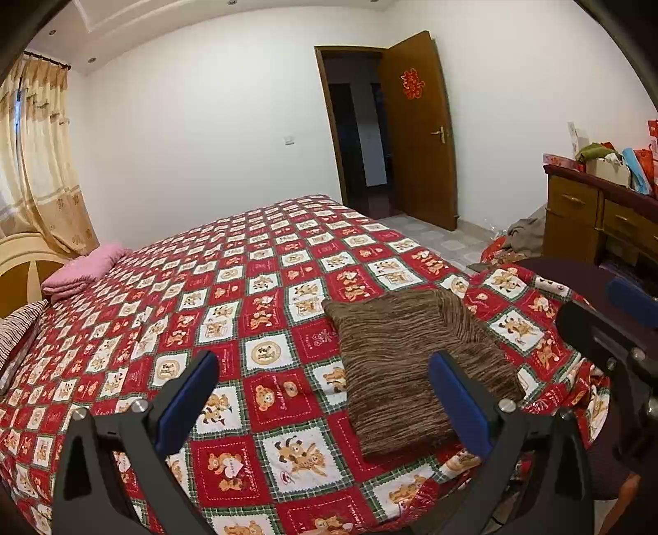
Of the spot at (x=275, y=360) and the spot at (x=469, y=394), the camera is farther from the spot at (x=275, y=360).
Looking through the camera, the spot at (x=250, y=321) is about 18 in away.
Along the camera's viewing axis, the spot at (x=444, y=222) is 90 in out.
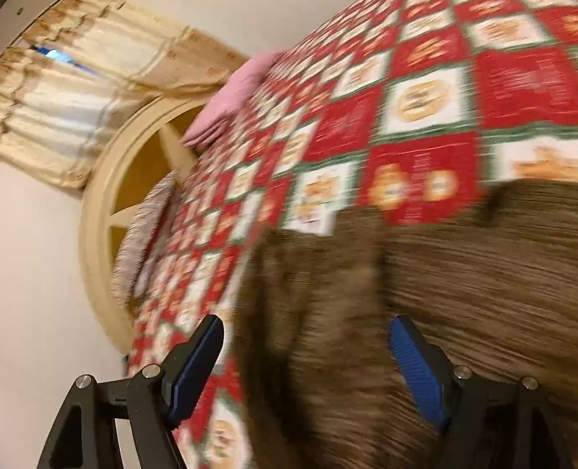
Of the spot at (x=409, y=172) and the spot at (x=93, y=341), the camera is farther from the spot at (x=93, y=341).
Looking through the camera, the spot at (x=207, y=269) is about 16 in away.
Along the camera's viewing axis, the spot at (x=349, y=322) is 5 in out.
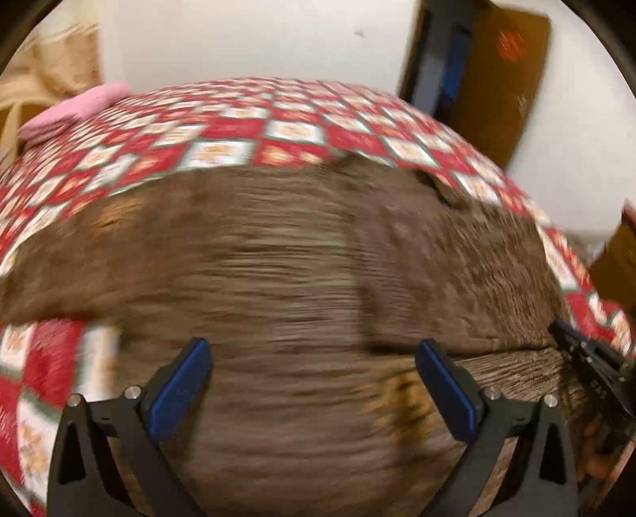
Of the spot at (x=273, y=218) and the spot at (x=451, y=91), the camera is farther from the spot at (x=451, y=91).
Looking through the camera, the spot at (x=322, y=85) is about 32 in away.
Along the camera's viewing axis, the spot at (x=300, y=329) is 5 in out.
